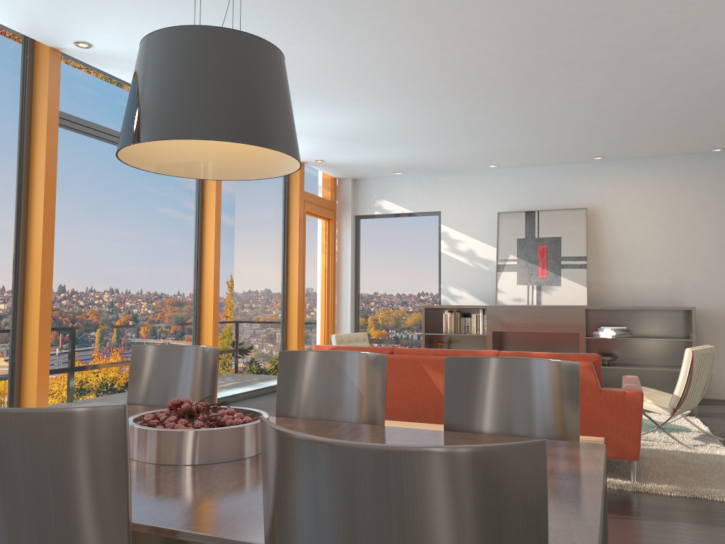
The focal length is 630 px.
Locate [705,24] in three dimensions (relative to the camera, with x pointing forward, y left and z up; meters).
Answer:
(4.42, -2.42, 1.70)

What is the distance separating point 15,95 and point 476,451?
16.8 feet

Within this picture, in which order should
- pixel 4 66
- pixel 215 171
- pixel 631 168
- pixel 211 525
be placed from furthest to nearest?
pixel 631 168 > pixel 4 66 > pixel 215 171 > pixel 211 525

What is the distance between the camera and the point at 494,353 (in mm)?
4296

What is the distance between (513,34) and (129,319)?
4.17m

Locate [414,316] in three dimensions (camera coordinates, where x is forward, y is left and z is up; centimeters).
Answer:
(957, -79, -77)

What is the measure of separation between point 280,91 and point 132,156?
0.54 metres

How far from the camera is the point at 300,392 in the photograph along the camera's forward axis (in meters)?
2.59

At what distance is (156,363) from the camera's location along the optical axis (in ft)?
9.49

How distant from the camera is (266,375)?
26.9 feet

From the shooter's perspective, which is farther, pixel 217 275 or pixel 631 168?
pixel 631 168

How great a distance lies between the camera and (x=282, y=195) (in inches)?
342

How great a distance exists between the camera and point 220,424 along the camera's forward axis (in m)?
1.86

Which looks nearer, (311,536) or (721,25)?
(311,536)

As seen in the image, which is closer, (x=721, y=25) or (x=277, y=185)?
(x=721, y=25)

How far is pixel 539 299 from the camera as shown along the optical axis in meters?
8.48

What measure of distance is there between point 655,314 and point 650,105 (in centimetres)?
306

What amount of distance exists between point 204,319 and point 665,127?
18.0 ft

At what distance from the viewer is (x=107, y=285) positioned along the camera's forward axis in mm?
5663

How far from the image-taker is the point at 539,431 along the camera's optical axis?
2.25m

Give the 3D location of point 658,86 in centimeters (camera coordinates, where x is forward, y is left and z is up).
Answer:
(568, -268, 163)

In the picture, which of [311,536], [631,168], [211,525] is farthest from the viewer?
[631,168]

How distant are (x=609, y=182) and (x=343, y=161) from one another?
3644mm
